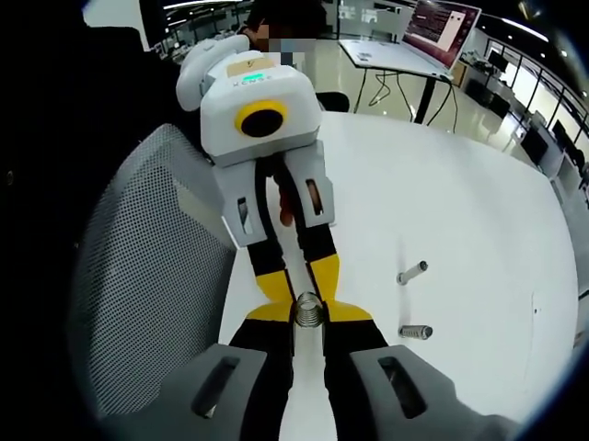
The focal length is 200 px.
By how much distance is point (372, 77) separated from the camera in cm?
171.3

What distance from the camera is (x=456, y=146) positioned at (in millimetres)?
352

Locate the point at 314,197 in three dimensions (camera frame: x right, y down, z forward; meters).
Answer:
(0.009, -0.015, 0.138)

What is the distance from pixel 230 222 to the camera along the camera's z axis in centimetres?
12.8

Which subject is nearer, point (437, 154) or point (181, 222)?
point (181, 222)

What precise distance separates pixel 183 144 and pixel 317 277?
208mm

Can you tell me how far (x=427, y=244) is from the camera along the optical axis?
0.24 metres

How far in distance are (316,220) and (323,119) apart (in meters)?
0.36

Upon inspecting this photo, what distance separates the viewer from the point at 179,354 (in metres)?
0.16

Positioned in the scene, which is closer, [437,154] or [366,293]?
[366,293]

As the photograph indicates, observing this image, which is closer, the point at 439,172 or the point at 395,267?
the point at 395,267

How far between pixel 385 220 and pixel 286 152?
0.633ft

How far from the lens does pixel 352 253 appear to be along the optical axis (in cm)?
24.5

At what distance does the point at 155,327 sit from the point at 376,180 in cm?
37.9

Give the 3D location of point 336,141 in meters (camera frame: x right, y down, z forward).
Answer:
(0.069, -0.155, 0.364)

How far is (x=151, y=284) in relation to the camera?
0.15m

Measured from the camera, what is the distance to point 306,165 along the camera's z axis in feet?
0.45

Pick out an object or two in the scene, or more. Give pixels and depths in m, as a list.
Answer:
- spring [308, 310]: 0.114 m
